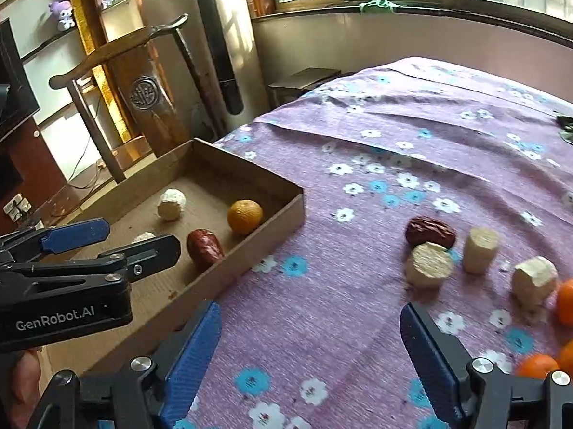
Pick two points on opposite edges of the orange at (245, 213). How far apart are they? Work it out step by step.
Real span: about 3.2 cm
Edges: (237, 233), (251, 200)
Apparent span = sqrt((251 - 237)^2 + (233 - 200)^2) = 36 px
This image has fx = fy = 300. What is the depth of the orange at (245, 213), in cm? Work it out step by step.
Depth = focal length * real span / apparent span = 300 * 3.2 / 36 = 26.7 cm
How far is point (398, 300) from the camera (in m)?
0.208
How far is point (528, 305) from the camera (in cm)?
17.1
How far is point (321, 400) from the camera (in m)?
0.164
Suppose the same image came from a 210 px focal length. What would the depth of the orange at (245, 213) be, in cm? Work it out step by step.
Depth = focal length * real span / apparent span = 210 * 3.2 / 36 = 18.7 cm
